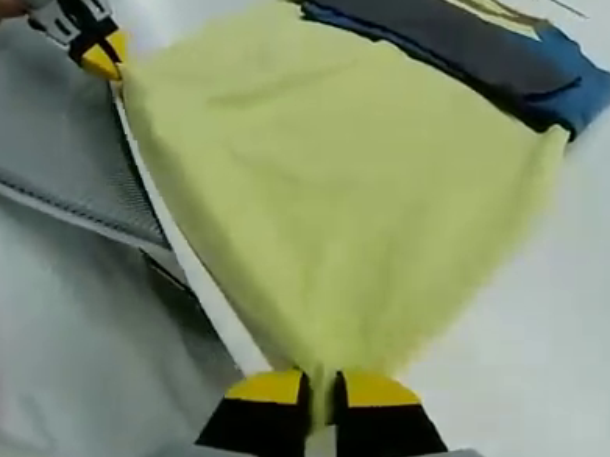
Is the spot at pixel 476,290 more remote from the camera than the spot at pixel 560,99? No
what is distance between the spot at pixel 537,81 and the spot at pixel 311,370 Approximately 24.1 cm
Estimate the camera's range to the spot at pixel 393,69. Approximately 21.1 cm
